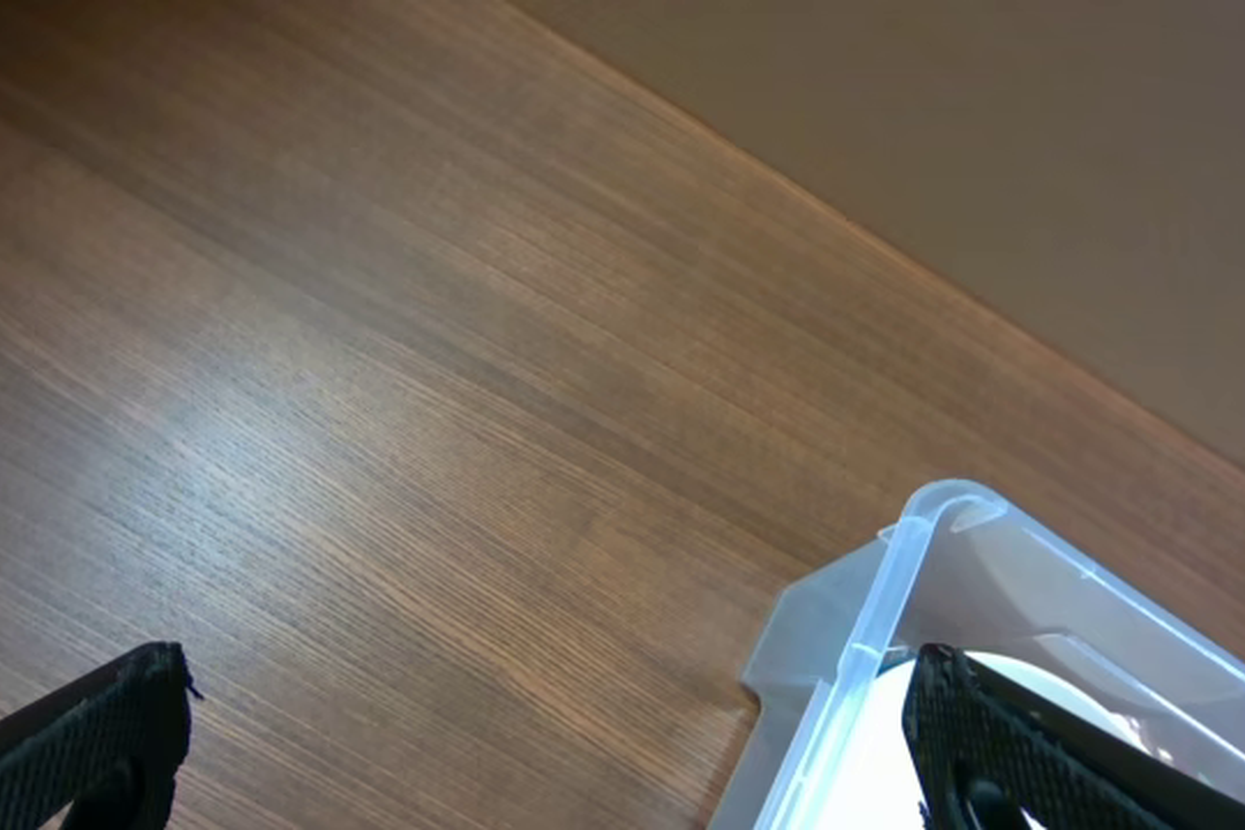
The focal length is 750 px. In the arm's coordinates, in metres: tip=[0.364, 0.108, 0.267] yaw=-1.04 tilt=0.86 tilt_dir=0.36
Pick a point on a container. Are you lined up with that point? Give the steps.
Container: at (969, 579)
Where the gripper would land if it went straight down: (432, 708)
Gap right in the picture ≈ 0.227 m
Gap up in the picture ≈ 0.055 m
Picture right, in the arm's axes = (cos(yaw), sin(yaw)) = (cos(-1.04), sin(-1.04)) = (0.506, -0.862)
Picture up, in the arm's axes = (-sin(yaw), cos(yaw)) = (0.862, 0.506)
Move = gap right × picture right + gap up × picture up = 0.227 × (0.506, -0.862) + 0.055 × (0.862, 0.506) = (0.162, -0.168) m
New position = tip + move = (0.364, 0.108) + (0.162, -0.168) = (0.526, -0.060) m
Length of the move = √(0.162² + (-0.168)²) = 0.233 m
Lined up (within 0.02 m)? 0.233 ≥ 0.02, so no
